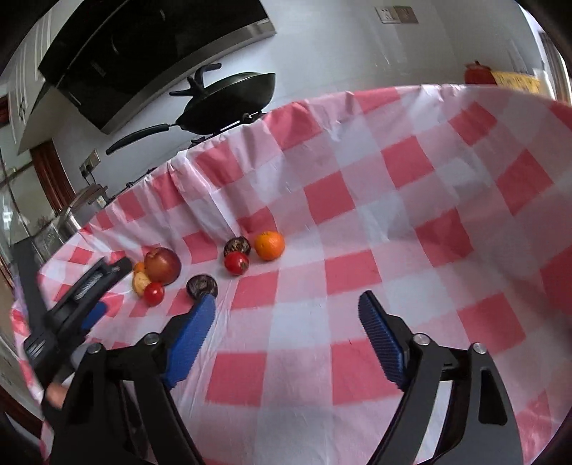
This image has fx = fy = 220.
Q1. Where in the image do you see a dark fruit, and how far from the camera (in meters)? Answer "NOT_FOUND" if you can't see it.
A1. <202, 286>, 0.259m

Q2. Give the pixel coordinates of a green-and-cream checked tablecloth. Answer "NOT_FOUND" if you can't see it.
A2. NOT_FOUND

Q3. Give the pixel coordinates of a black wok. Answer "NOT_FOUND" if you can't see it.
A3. <229, 97>

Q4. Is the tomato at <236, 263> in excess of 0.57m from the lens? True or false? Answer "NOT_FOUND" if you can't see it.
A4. False

